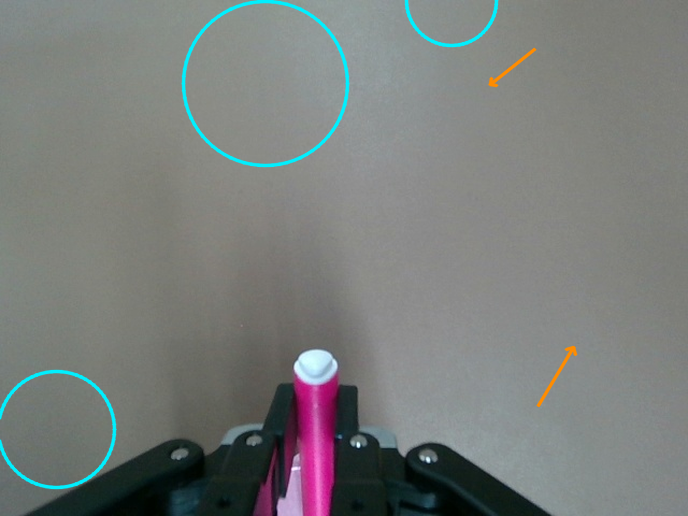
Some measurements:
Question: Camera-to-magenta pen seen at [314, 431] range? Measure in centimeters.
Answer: 14

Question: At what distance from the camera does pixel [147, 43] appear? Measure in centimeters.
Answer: 39

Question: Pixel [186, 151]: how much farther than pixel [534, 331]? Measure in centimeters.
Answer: 6

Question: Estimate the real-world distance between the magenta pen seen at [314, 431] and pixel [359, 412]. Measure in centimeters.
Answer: 14

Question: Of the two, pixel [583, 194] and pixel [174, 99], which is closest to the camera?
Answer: pixel [583, 194]

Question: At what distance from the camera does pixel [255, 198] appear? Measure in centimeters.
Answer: 33

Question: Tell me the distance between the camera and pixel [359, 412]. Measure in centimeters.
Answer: 27

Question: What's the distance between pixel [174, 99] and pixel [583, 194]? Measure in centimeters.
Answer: 35

